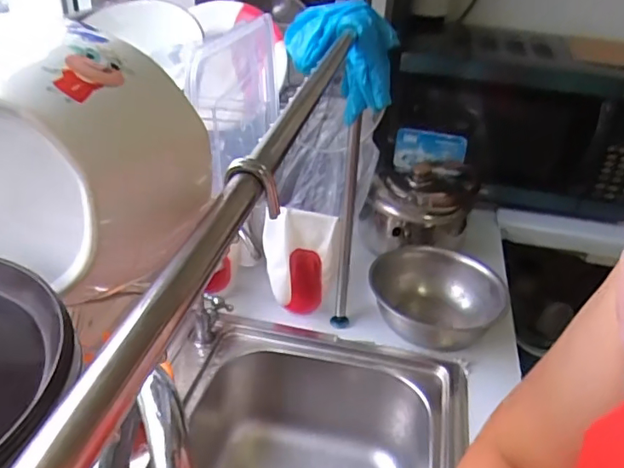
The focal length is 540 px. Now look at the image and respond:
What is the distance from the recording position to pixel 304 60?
0.53m

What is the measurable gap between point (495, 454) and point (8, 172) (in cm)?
37.4

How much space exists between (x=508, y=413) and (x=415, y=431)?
374mm

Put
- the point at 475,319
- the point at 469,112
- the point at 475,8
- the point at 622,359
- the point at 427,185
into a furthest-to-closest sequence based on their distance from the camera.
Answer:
the point at 469,112 > the point at 475,8 > the point at 427,185 > the point at 475,319 > the point at 622,359

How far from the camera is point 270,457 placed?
0.82 meters

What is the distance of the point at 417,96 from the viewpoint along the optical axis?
1.25 meters

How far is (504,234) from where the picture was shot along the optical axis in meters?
1.07

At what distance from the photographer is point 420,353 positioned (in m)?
0.77

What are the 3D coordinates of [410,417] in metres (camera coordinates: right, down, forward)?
(0.140, 0.260, 0.759)

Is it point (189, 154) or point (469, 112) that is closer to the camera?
point (189, 154)

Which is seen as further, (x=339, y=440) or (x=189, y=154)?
(x=339, y=440)

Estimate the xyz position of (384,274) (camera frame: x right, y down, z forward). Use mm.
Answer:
(117, 66, 860)

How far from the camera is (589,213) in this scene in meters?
1.05

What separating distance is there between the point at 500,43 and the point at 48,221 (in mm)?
1039

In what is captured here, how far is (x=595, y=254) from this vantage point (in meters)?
1.07

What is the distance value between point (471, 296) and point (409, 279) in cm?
10.0

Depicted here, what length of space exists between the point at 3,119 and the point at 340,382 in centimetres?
75.2

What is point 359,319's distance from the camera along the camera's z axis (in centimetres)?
83.6

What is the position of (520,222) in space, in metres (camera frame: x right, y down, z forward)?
(0.421, -0.022, 1.070)

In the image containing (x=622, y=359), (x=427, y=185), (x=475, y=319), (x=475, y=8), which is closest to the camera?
(x=622, y=359)

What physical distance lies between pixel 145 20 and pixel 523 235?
85.0cm

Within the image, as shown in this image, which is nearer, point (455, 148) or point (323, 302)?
point (323, 302)

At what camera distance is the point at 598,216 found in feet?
3.45
